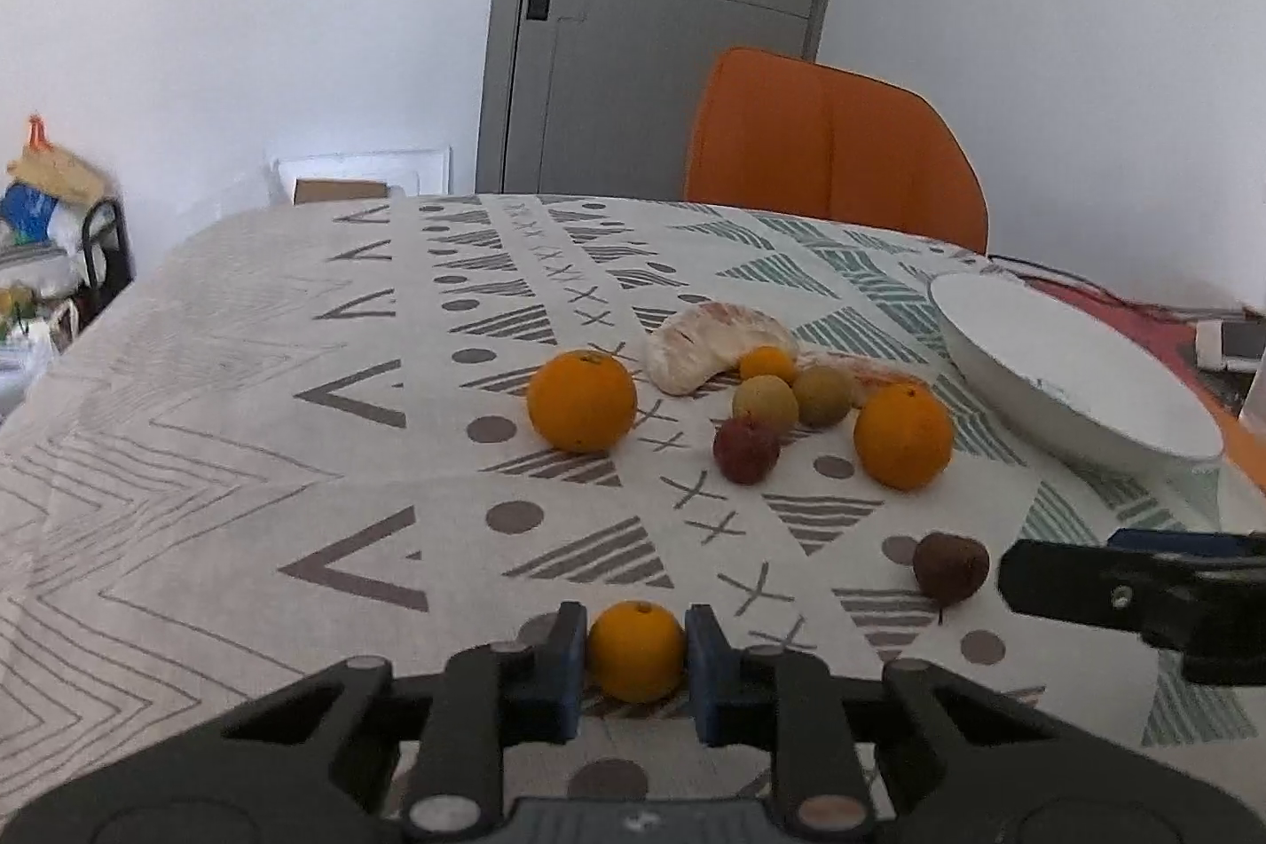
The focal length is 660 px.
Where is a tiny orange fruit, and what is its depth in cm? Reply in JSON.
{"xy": [766, 362], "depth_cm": 27.8}
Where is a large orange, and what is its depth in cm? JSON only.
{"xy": [582, 400], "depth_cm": 22.2}
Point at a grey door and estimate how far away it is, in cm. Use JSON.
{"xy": [656, 23], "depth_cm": 140.8}
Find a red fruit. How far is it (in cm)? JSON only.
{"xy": [746, 449], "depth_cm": 23.0}
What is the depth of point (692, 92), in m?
1.548
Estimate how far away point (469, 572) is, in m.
0.184
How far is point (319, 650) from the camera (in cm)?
15.0
